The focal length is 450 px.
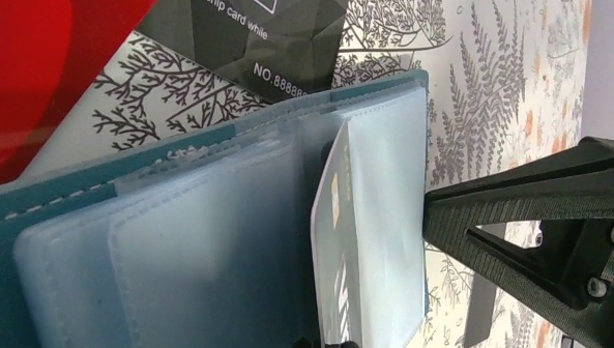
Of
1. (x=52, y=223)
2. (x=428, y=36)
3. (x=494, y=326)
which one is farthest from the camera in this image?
(x=494, y=326)

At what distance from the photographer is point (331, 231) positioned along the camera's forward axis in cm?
10.0

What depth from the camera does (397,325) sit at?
0.157 metres

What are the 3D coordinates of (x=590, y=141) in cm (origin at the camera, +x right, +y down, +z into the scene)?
(11.9, -1.4, 18.4)

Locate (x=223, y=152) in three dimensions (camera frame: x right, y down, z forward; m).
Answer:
(-0.016, -0.004, 0.088)

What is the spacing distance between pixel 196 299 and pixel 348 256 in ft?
0.154

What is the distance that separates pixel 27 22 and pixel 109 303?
0.044 metres

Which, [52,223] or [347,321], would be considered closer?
[52,223]

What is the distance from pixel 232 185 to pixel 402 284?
94 millimetres

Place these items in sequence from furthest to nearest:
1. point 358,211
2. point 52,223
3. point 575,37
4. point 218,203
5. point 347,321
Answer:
point 575,37 > point 358,211 > point 347,321 > point 218,203 > point 52,223

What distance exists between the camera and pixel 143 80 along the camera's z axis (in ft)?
0.278

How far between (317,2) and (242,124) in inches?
1.75

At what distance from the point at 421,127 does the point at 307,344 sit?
0.320 ft

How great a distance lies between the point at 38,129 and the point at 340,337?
7.2 centimetres

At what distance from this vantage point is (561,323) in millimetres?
157

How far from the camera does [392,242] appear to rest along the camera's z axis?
149mm

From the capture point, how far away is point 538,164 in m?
0.173

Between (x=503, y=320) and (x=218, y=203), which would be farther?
(x=503, y=320)

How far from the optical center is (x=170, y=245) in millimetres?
74

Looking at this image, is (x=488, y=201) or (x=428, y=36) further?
(x=428, y=36)

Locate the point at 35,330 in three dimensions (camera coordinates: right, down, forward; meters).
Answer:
(-0.037, 0.021, 0.060)

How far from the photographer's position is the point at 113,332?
6.6cm

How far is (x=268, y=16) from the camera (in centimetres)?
10.8
